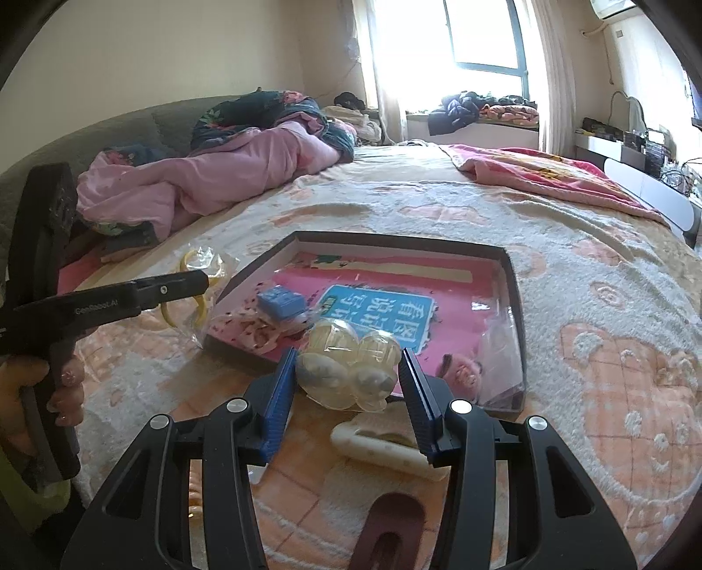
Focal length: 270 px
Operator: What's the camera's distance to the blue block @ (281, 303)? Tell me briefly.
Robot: From the lens, the blue block @ (281, 303) is about 23.5 cm away.
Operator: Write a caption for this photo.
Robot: A gripper holds a translucent object above a bed, in front of a pink-lined box of small items.
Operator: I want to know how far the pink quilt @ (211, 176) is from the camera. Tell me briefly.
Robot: Relative to the camera, the pink quilt @ (211, 176) sits at a depth of 68.1 cm.
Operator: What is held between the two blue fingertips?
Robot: It is a clear, pale yellowish object with rounded lobes.
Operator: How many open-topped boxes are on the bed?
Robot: There is one open-topped box on the bed.
